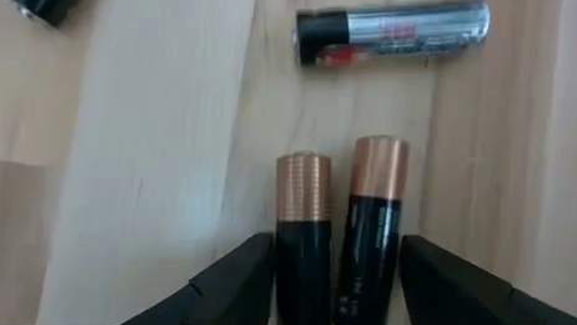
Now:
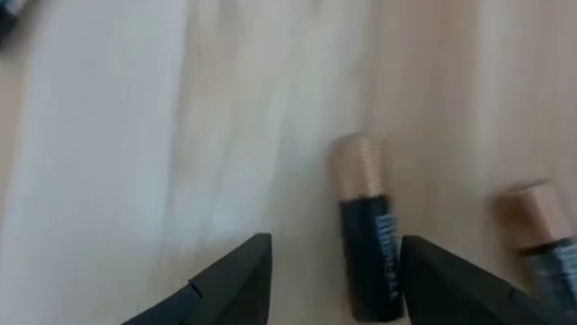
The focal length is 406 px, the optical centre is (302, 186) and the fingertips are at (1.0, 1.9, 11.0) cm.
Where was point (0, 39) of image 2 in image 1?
[66, 11]
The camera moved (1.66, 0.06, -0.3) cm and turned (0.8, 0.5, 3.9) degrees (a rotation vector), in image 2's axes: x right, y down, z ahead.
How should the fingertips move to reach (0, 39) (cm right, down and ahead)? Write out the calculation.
Same point in image 1: (66, 11)
Lens distortion: small
With the camera's turn undone = (66, 11) rotated by (-0.8, -0.5, -3.9) degrees = (51, 33)
Disparity in x = 51 - 0 = 51 px
Pixels from centre = 51 - 302 = -251 px
Depth = (focal length * move right - pixels from centre * move ahead) / disparity = (406 * 1.66 - (-251) * (-0.3)) / 51 = (673.96 - 75.3) / 51 = 598.66 / 51 = 11.7 cm
Right of the camera = (x - centre x) * depth / focal length = (0 - 302) * 11.7 / 406 = -8.7 cm
Down from the camera = (y - centre y) * depth / focal length = (39 - 186) * 11.7 / 406 = -4.2 cm
From the fingertips = (right, down, depth) - fingertips = (-8.7, -4.2, 11.7) - (1.0, 1.9, 11.0) = (-9.7, -6.1, 0.7) cm
Is that point where the fingertips would close? no
